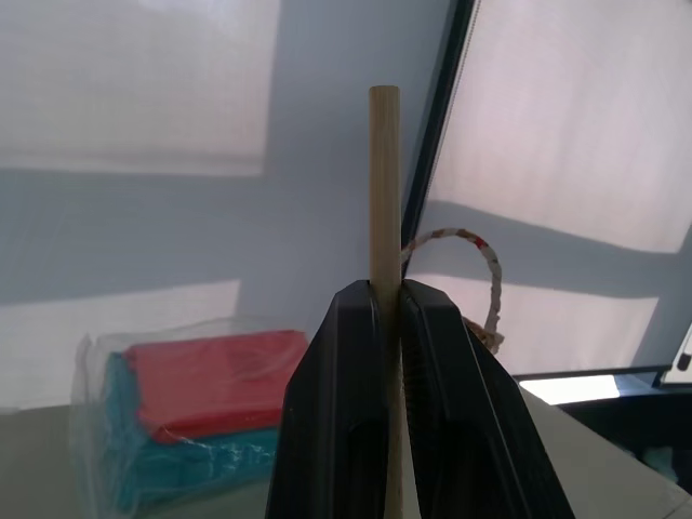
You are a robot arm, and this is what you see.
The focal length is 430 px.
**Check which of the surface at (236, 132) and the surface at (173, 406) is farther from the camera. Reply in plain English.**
The surface at (236, 132) is further away.

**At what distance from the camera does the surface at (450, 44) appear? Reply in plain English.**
81.5 centimeters from the camera.

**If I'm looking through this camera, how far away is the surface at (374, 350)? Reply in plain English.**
It's roughly 6.7 centimeters from the lens.

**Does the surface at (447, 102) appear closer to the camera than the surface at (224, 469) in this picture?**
No

